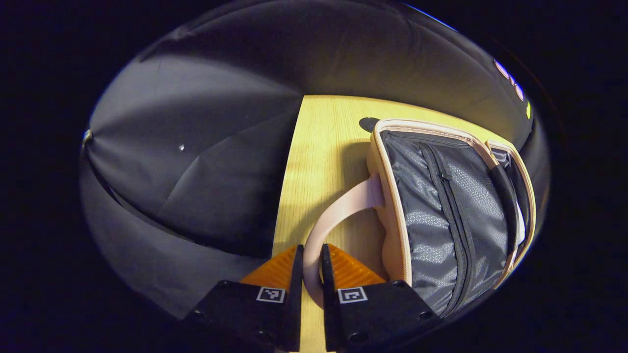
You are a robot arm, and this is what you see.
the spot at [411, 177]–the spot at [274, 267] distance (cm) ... 15.2
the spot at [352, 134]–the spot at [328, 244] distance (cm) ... 17.8
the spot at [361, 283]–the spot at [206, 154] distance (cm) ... 36.3
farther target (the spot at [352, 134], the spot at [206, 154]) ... spot at [206, 154]
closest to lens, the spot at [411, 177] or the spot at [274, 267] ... spot at [274, 267]
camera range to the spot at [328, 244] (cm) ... 12.9
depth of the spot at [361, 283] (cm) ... 7.3
